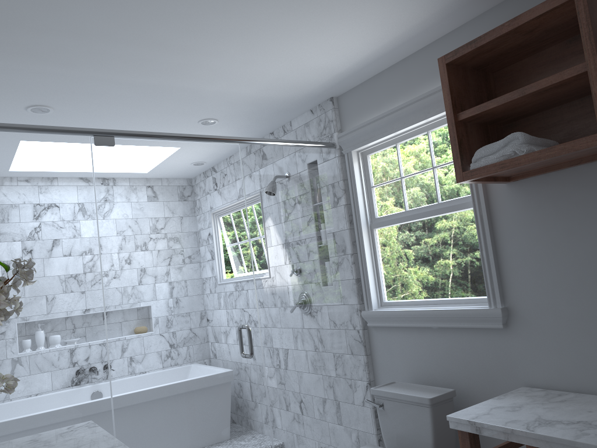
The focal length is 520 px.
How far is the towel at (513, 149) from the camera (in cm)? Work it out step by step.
Opposite edges: (469, 169), (558, 143)
Actual size ≈ 38.8 cm
Apparent size = √((558 − 469)² + (169 − 143)²) = 93 px
Depth = focal length × actual size / apparent size = 520 × 38.8 / 93 = 216.9 cm
